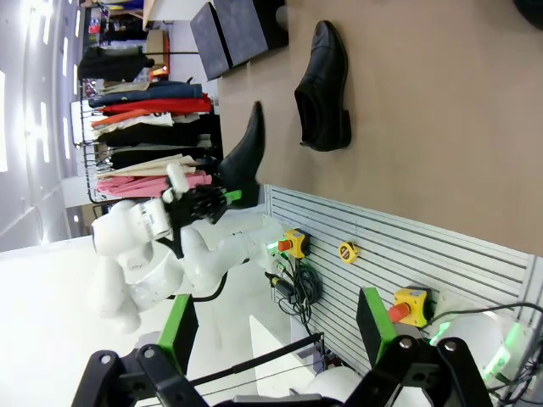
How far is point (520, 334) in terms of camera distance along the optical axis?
0.41m

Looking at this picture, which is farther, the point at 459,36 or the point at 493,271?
the point at 493,271

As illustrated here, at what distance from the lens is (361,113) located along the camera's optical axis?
21.85 inches

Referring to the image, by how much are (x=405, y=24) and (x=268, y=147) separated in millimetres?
544

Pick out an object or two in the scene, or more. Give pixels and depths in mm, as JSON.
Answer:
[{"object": "dark box-like stand", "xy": [231, 35], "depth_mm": 789}]

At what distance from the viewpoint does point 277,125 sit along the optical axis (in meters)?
0.83

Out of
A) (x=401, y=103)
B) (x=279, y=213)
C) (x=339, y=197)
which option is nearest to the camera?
(x=401, y=103)

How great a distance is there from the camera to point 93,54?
5.509 feet

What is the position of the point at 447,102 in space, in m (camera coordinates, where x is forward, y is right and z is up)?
(0.392, 0.264, 0.160)

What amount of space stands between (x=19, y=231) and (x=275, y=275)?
4.08 m

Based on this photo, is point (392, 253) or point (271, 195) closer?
point (392, 253)

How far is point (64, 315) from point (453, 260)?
1.72 m

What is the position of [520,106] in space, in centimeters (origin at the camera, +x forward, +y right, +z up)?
(29.1, 32.4, 13.3)

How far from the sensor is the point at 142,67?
72.87 inches

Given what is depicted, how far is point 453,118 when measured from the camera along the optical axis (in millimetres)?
391

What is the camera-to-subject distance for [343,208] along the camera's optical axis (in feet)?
2.82

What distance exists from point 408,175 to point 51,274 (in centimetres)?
162.1

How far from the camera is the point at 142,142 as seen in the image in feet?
5.95
